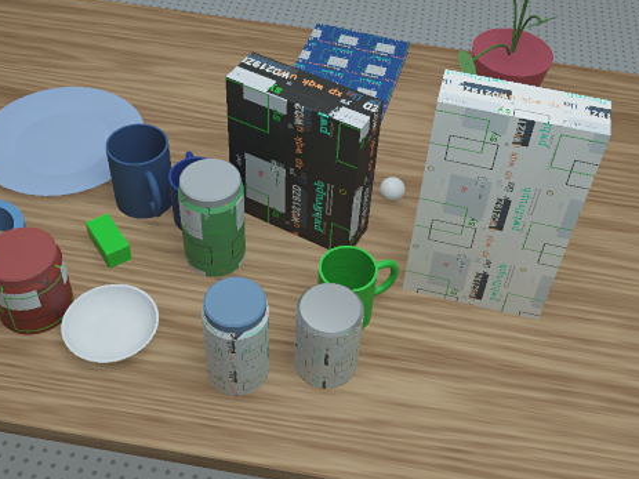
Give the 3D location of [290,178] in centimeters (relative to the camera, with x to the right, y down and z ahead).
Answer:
(-3.7, -7.7, 104.7)

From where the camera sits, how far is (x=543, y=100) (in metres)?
0.843

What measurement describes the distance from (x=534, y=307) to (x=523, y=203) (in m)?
0.178

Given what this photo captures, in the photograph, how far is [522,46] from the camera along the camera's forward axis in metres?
1.246

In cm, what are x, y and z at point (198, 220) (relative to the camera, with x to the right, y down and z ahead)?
(-14.3, -2.3, 98.4)

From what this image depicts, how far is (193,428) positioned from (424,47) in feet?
2.610

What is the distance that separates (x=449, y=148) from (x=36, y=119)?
67.7 centimetres

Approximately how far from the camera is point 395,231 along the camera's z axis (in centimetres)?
113.4

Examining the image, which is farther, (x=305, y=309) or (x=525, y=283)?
(x=525, y=283)

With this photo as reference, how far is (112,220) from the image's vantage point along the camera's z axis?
42.80 inches

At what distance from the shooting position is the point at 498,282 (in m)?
1.011

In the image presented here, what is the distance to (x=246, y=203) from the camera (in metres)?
1.127

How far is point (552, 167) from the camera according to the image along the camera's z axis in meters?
0.860

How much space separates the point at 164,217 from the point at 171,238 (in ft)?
0.129

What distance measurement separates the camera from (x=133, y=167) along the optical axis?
105.7cm

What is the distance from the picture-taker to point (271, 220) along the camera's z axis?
1124mm

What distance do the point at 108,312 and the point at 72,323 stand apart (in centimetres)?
4.5

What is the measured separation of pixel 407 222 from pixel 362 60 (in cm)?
35.0

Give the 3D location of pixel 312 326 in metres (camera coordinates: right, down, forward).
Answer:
(-0.007, 0.092, 0.890)
